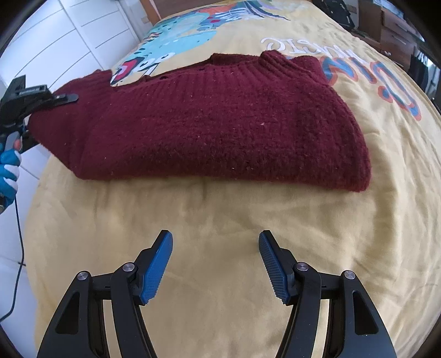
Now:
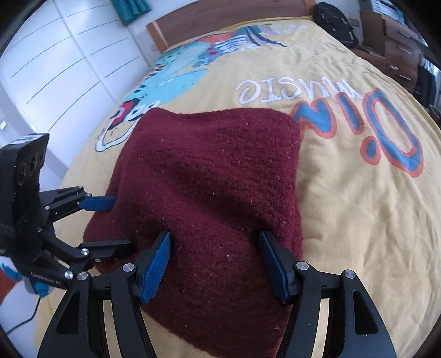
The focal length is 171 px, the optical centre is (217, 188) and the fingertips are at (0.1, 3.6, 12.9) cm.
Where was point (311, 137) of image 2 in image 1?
[344, 76]
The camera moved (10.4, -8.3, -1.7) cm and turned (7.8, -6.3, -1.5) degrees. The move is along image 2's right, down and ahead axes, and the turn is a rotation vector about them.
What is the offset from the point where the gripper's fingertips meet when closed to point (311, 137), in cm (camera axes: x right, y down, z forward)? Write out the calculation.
In image 1: (344, 76)
Lens distortion: too large to triangulate
Depth by eye ≈ 18.6 cm
Right of the camera ≈ 12.0 cm
Down from the camera ≈ -6.6 cm
From the fingertips = (right, down, depth) - fingertips = (12.0, -6.6, 18.6) - (0.1, 3.6, 12.9) = (11.9, -10.2, 5.7) cm
Would closing now pinch that exact spot? no
